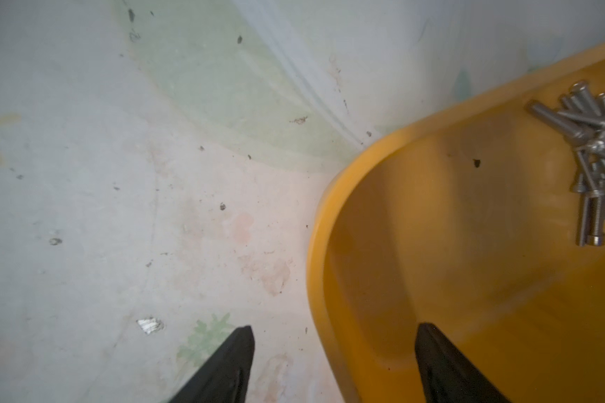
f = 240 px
measured fingertip distance to the dozen screws at (594,156)	234 millimetres.
